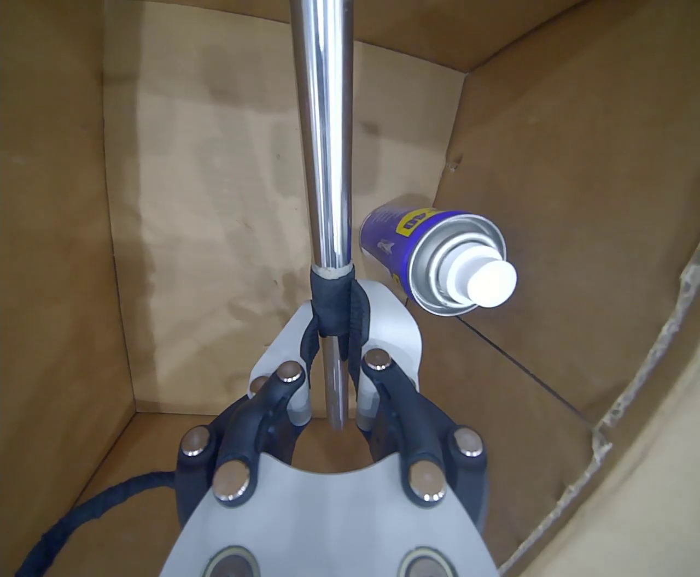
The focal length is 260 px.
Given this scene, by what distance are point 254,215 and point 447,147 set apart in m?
0.14

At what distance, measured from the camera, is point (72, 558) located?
0.13 metres

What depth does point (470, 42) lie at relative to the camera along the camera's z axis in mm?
125

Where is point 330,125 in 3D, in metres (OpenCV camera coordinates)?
(-0.001, -0.049, 0.074)

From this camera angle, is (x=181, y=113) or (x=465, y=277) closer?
(x=465, y=277)

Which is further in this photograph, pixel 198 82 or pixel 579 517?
pixel 198 82

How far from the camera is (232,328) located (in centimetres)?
20.5

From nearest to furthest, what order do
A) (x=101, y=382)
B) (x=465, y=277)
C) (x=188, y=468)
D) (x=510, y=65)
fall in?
(x=188, y=468)
(x=465, y=277)
(x=510, y=65)
(x=101, y=382)

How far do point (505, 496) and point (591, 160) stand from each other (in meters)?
0.14

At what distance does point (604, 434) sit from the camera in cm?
7.9

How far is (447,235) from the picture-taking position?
4.05 inches

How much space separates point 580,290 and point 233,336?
0.21 metres

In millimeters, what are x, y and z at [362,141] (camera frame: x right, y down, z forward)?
(18, -101, 170)

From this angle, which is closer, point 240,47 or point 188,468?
point 188,468

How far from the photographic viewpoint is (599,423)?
81mm

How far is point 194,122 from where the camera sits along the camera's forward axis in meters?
0.15

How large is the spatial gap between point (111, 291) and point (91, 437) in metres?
0.10

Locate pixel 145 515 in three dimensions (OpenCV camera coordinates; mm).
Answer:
(-118, 139, 161)

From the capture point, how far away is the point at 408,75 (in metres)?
0.16

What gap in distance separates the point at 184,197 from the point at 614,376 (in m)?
0.23

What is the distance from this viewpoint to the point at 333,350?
12.8 centimetres

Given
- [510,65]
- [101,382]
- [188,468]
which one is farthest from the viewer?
[101,382]

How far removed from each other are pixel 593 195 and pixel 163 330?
0.840 ft
